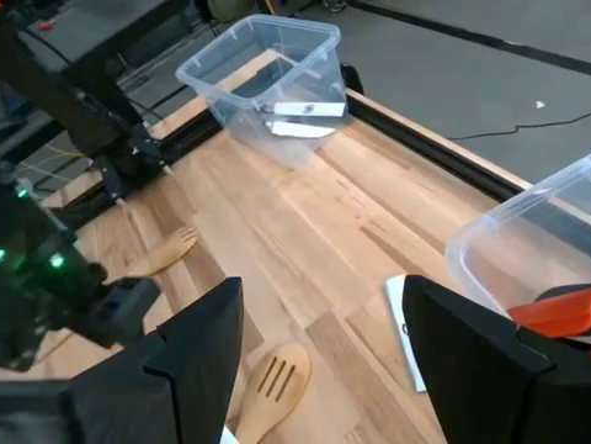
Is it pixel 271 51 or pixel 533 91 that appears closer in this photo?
pixel 271 51

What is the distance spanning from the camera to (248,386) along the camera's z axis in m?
0.436

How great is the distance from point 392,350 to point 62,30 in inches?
52.20

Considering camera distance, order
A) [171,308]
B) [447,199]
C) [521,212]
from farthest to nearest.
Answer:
[171,308]
[447,199]
[521,212]

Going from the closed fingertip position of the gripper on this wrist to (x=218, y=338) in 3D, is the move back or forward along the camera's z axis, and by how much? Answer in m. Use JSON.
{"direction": "back", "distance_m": 0.030}

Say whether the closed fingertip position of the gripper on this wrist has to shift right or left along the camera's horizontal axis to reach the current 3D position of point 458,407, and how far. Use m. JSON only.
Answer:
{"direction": "right", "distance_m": 0.023}

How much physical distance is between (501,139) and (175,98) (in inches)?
85.53

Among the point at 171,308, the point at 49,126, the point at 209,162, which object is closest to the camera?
the point at 171,308

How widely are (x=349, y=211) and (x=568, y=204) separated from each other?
27.7 centimetres

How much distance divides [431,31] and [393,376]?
237.8 centimetres

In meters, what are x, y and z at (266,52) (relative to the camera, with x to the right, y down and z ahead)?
(-0.055, -0.323, 0.758)

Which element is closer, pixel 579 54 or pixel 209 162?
pixel 209 162

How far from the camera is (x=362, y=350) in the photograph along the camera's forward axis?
0.421 m

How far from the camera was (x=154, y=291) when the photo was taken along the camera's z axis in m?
0.346

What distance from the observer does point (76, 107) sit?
59.8cm

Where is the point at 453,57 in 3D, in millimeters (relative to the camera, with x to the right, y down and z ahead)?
(818, -851, 2062)

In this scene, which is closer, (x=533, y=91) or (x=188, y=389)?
(x=188, y=389)

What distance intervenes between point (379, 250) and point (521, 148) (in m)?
1.352

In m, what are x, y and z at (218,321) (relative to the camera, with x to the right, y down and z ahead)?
(-0.015, 0.020, 0.079)

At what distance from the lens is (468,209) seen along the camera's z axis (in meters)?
0.484

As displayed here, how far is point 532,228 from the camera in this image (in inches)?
12.13

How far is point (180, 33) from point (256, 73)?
296.2cm

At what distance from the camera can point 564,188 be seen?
11.47 inches

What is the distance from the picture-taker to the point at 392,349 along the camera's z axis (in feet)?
1.350

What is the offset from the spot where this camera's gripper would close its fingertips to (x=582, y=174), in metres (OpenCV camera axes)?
(0.201, -0.053, 0.182)

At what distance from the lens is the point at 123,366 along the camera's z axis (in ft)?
0.198

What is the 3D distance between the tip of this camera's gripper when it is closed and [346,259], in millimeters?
397
